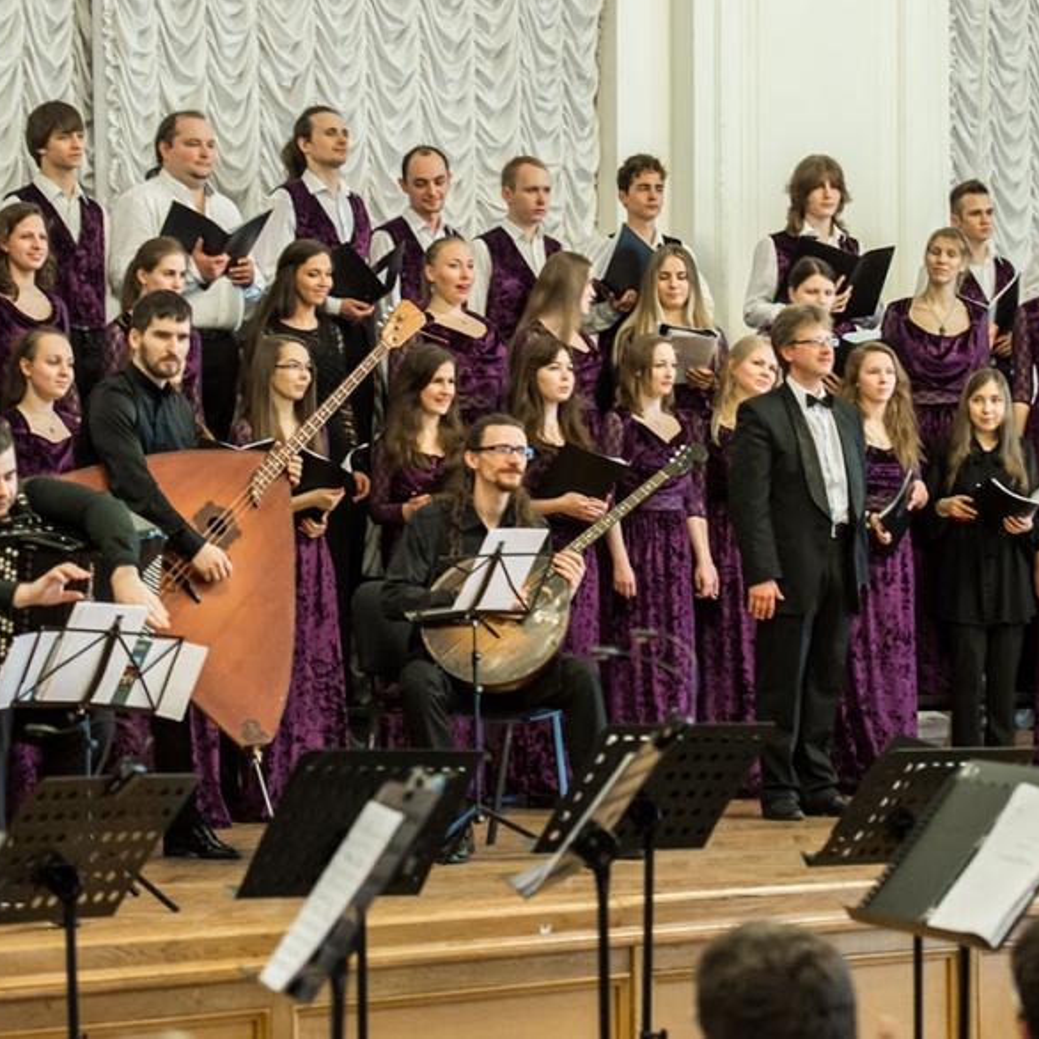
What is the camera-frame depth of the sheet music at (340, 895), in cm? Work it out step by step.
Opposite edges: (390, 805), (272, 991)
Actual span across the line of sight ≈ 34.1 cm
Span in the image = sqrt((390 - 272)^2 + (991 - 805)^2) = 220 px
Focal length ≈ 4790 px
Depth = focal length * actual span / span in the image = 4790 * 34.1 / 220 = 742.5 cm
